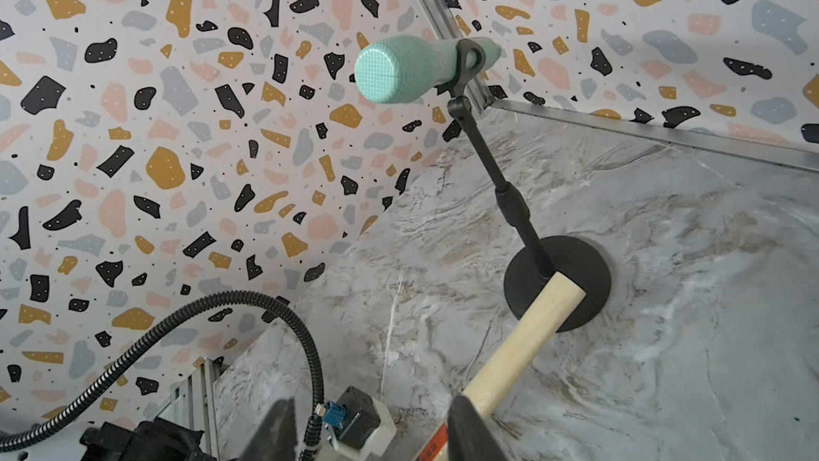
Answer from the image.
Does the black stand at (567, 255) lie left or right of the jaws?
Right.
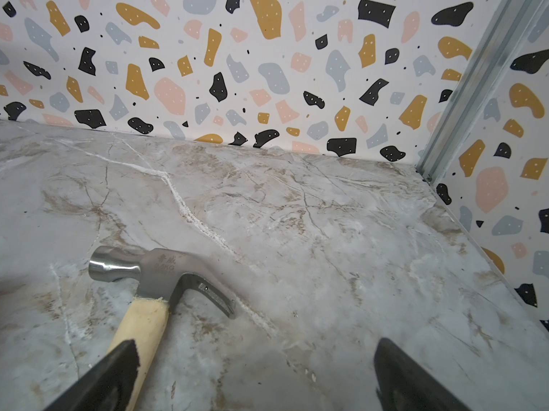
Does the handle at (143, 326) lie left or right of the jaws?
Left.
